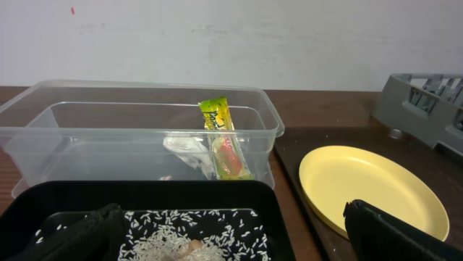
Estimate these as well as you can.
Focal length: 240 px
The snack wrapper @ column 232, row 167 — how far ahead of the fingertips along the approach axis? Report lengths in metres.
~0.170 metres

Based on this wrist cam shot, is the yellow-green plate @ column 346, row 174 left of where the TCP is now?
nope

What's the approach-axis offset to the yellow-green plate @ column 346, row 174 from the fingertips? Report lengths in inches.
~9.0 inches

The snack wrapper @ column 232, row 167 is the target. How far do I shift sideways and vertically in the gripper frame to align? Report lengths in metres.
left: 0.001 metres, then down: 0.097 metres

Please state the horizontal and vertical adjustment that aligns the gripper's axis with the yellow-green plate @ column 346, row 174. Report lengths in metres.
right: 0.176 metres, then down: 0.149 metres

